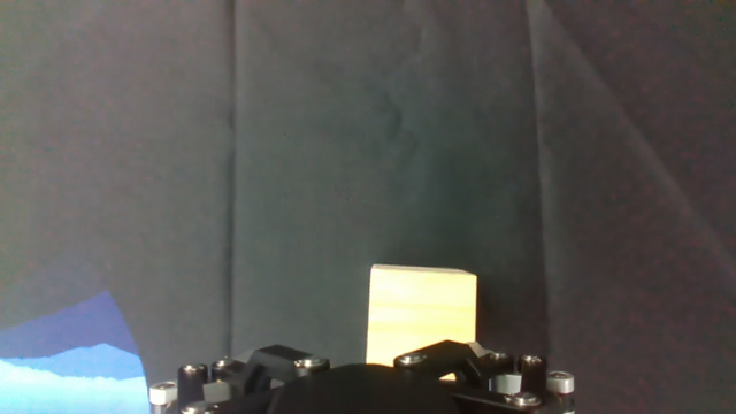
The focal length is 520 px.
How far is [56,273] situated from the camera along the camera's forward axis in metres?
0.360

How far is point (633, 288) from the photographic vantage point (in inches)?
13.78

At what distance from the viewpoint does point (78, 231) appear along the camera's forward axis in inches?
14.27

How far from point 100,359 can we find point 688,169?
42.0 cm

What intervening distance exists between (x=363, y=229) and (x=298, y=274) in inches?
2.14

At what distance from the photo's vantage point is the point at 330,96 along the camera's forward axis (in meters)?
0.367

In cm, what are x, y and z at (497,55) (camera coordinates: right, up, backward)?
(8.9, 10.3, -36.7)

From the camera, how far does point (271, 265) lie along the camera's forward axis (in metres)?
0.357

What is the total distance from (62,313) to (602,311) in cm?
36.6

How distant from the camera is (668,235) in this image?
0.353 m

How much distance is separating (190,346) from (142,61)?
0.204 m

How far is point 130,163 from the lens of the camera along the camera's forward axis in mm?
366

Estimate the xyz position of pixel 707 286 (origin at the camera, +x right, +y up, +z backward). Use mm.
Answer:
(225, -57, -349)

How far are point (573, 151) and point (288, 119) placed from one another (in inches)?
7.86

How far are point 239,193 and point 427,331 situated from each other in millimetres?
162

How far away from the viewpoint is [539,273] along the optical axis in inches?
13.86

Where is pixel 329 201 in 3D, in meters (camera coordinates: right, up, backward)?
(-0.029, 0.000, -0.360)

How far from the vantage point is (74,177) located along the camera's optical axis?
366 millimetres
